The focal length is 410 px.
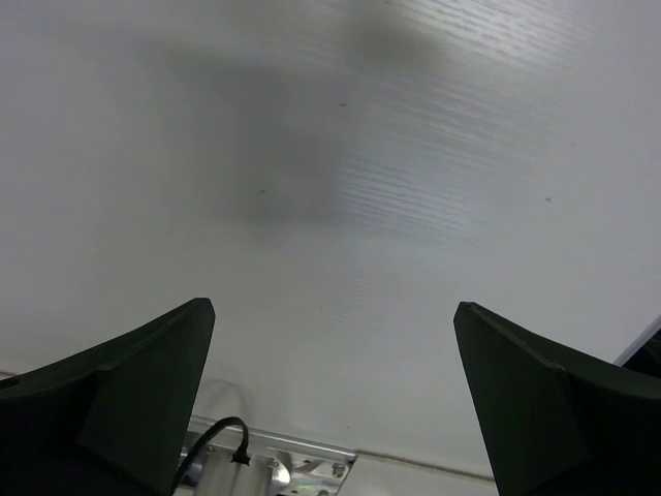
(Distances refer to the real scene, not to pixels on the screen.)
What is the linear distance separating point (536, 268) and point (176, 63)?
233 millimetres

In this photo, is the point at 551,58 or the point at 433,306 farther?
the point at 433,306

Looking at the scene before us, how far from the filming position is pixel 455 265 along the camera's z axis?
0.831ft

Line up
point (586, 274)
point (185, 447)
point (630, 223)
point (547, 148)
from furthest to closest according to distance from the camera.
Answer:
point (185, 447)
point (586, 274)
point (630, 223)
point (547, 148)

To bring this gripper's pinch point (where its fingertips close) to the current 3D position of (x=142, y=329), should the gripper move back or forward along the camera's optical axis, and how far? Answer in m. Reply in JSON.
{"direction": "back", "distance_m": 0.037}

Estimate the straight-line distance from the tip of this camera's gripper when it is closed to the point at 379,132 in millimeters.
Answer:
107

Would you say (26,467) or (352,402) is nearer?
(26,467)

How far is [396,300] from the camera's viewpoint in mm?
272

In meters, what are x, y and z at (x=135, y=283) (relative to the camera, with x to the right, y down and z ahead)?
(-0.140, 0.021, 0.279)

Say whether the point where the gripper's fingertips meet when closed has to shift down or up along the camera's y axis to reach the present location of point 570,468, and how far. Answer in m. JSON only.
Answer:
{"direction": "down", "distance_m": 0.020}

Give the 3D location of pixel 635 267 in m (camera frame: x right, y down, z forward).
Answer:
(0.183, 0.009, 0.246)

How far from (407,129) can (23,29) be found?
0.192 m

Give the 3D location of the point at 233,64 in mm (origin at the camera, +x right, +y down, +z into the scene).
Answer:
(-51, -92, 196)

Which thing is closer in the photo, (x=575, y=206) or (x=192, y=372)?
(x=192, y=372)

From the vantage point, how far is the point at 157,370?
10.4cm

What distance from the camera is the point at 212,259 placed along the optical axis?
263 mm

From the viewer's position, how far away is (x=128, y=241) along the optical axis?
259 mm

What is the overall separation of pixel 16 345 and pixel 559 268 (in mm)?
407

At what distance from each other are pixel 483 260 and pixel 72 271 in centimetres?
27.3

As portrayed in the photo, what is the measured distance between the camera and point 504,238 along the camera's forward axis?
0.241m

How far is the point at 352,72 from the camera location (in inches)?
7.67

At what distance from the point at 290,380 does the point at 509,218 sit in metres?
0.205

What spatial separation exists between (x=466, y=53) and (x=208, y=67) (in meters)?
0.123

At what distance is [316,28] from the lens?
185 mm

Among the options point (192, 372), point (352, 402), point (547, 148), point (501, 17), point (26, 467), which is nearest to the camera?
point (26, 467)

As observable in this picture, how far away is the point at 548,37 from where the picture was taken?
0.595 feet

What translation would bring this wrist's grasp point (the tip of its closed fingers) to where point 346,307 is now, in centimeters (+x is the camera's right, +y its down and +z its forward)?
(0.9, 1.6, 13.0)
